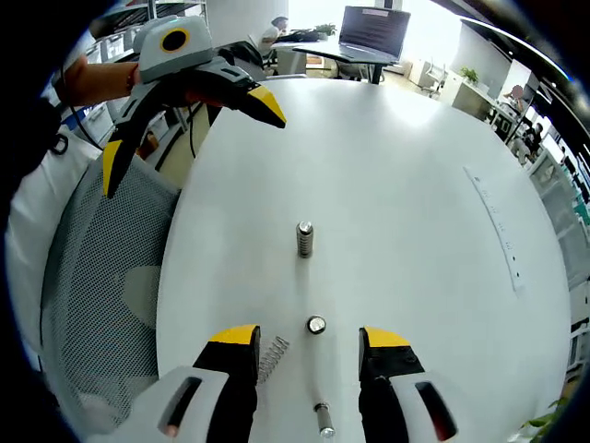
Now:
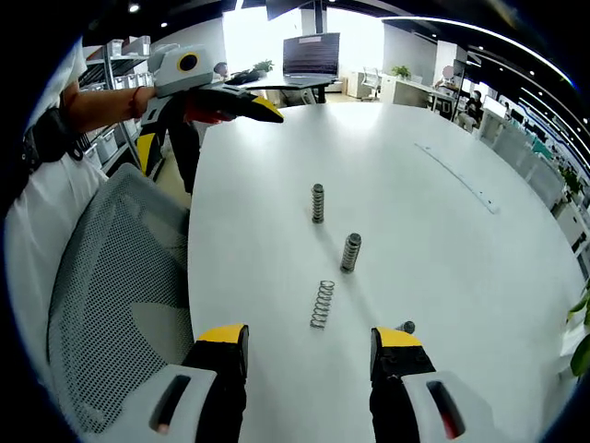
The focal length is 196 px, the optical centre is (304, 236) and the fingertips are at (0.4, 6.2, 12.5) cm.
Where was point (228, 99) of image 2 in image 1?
[224, 85]
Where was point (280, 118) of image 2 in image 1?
[282, 121]
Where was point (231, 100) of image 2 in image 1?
[228, 87]
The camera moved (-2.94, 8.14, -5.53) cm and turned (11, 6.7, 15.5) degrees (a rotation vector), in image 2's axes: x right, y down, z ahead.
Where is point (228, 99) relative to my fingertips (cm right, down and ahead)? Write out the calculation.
In image 1: (224, 85)
Lens distortion: too large to triangulate
Estimated depth ≈ 18.2 cm
Right of the camera ≈ -9.2 cm
Down from the camera ≈ -16.7 cm
From the fingertips = (right, down, depth) - fingertips = (-9.2, -16.7, 18.2) - (0.4, 6.2, 12.5) = (-9.6, -22.9, 5.7) cm
Between the fingers? no
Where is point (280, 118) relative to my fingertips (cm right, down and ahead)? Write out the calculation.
In image 1: (282, 121)
Lens distortion: too large to triangulate
Estimated depth ≈ 19.8 cm
Right of the camera ≈ -2.7 cm
Down from the camera ≈ -13.8 cm
From the fingertips = (right, down, depth) - fingertips = (-2.7, -13.8, 19.8) - (0.4, 6.2, 12.5) = (-3.1, -20.0, 7.3) cm
Between the fingers? no
